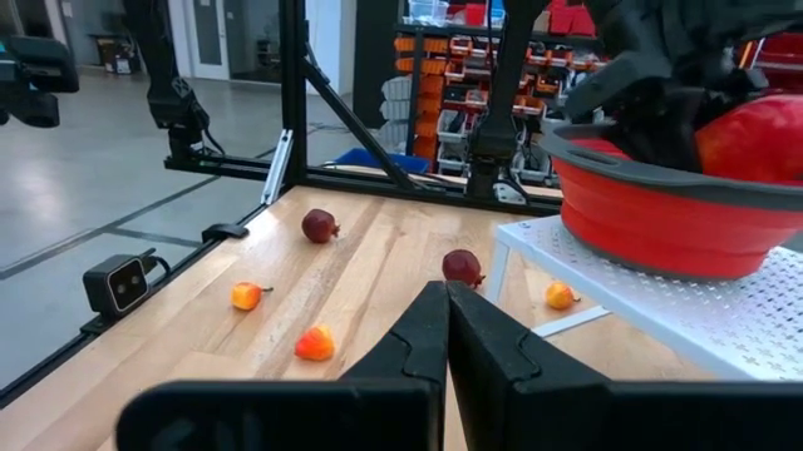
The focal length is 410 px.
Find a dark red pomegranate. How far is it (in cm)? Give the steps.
Position in the image: (319, 226)
Edges: (308, 238), (332, 215)
Size in pixels = √((332 - 308)² + (238 - 215)²) = 33 px
True size ≈ 4.6 cm
Depth = focal length · true size / size in pixels = 410 · 4.6 / 33 = 57.2 cm
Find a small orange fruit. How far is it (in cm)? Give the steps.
Position in the image: (561, 300)
Edges: (549, 286), (570, 308)
Size in pixels = √((570 - 549)² + (308 - 286)²) = 30 px
True size ≈ 3.5 cm
Depth = focal length · true size / size in pixels = 410 · 3.5 / 30 = 47.8 cm
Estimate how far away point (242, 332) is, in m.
0.400
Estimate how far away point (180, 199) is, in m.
2.779
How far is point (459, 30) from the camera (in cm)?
243.3
